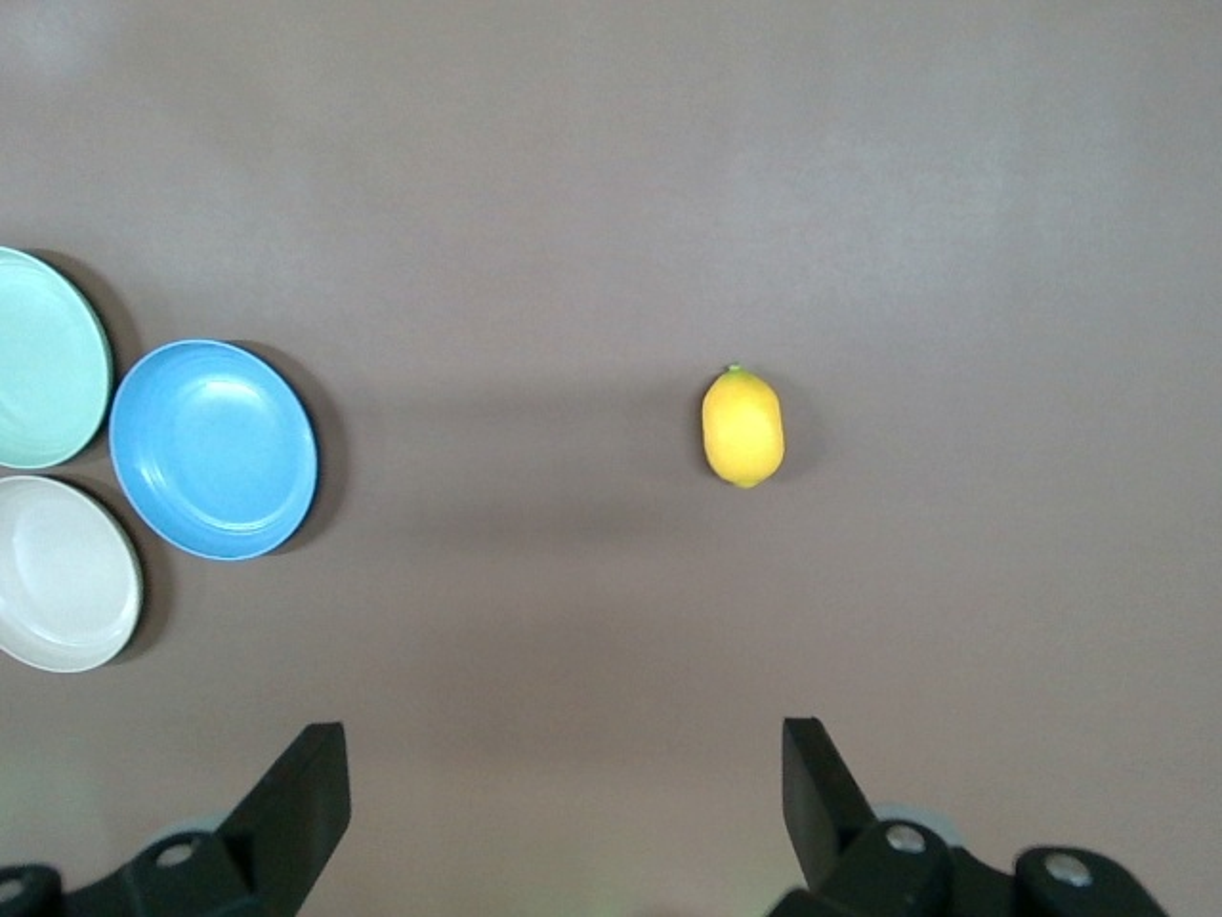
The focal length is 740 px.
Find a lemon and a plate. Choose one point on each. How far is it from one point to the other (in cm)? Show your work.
Lemon: pixel (745, 434), depth ≈ 53.1 cm
Plate: pixel (214, 453), depth ≈ 65.8 cm
Offset across the image ≈ 45.2 cm
Depth offset = 65.8 − 53.1 = 12.7 cm
Distance = √(offset across the image² + depth offset²) = √(45.2² + 12.7²) = 47.0 cm
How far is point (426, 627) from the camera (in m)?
0.671
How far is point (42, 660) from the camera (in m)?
0.729
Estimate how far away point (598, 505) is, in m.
0.621
